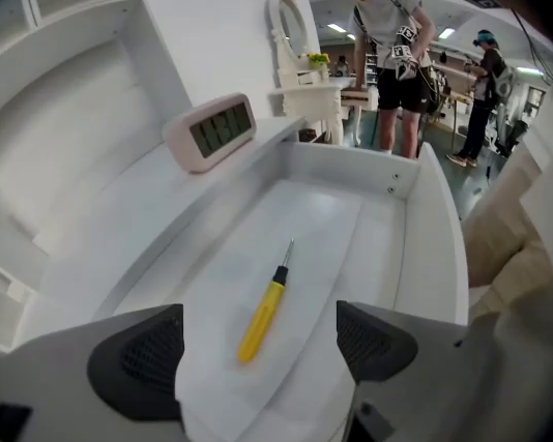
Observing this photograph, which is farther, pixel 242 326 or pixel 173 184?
pixel 173 184

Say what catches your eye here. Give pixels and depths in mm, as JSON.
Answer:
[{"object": "yellow-handled screwdriver", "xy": [262, 320], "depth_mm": 152}, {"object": "pink digital clock", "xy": [214, 129], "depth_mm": 176}]

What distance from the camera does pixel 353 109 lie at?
146.2 cm

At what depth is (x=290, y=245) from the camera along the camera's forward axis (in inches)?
8.72

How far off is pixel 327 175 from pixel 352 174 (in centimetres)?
5.1

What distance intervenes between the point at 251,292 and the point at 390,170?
1.007 ft

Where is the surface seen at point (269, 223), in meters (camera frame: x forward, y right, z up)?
(0.261, -0.011, -0.003)

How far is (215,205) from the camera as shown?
23.7 cm

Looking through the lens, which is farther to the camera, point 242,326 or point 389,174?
point 389,174

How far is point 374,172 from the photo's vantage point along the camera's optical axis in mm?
266

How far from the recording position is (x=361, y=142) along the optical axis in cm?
160.4

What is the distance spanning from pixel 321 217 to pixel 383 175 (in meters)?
0.15

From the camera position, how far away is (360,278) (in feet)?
0.60

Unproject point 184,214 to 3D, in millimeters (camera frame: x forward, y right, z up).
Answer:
(141, -92, 7)

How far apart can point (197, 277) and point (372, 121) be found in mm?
2963

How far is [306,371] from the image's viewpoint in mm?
123

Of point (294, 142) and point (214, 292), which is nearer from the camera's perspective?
point (214, 292)

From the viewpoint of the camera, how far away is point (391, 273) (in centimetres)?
18.1
